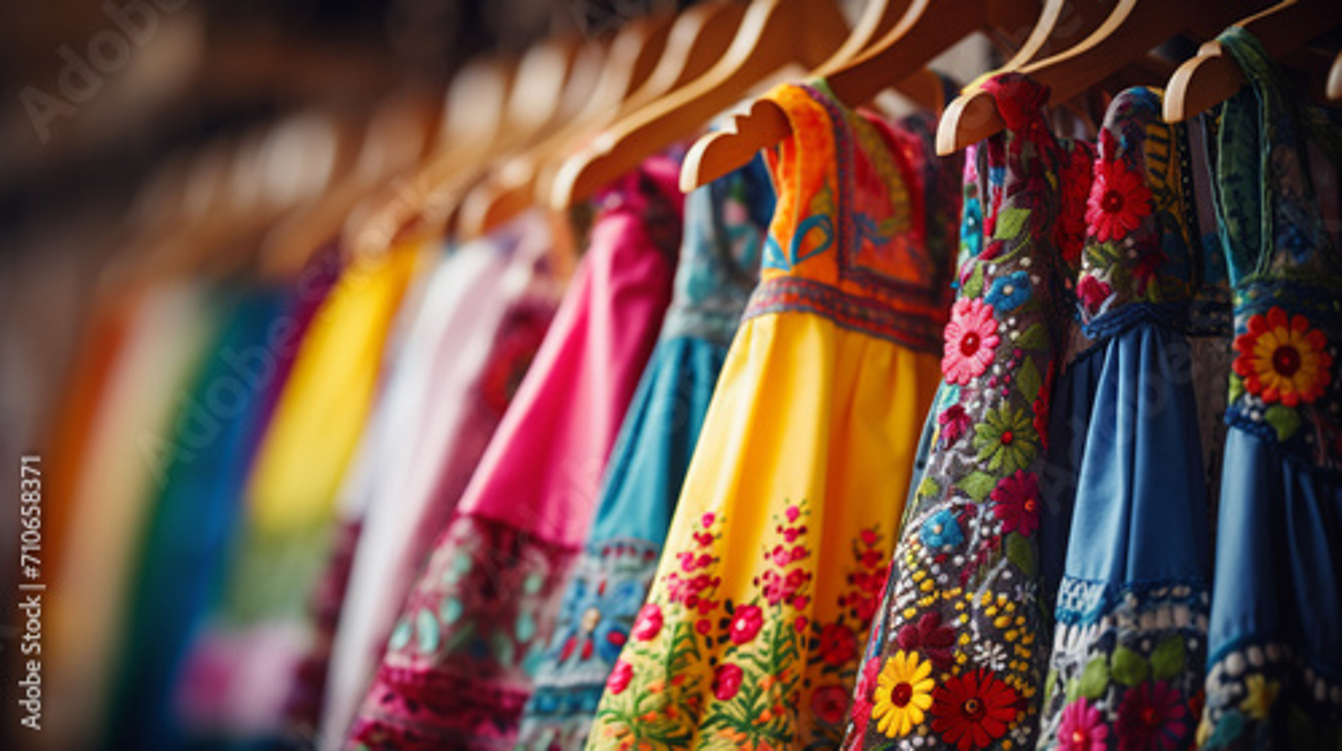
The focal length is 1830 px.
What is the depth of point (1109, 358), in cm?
154.5
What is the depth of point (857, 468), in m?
1.75
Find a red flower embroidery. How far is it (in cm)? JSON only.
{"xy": [1284, 358], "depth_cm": 144.5}
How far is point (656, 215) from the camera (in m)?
2.06
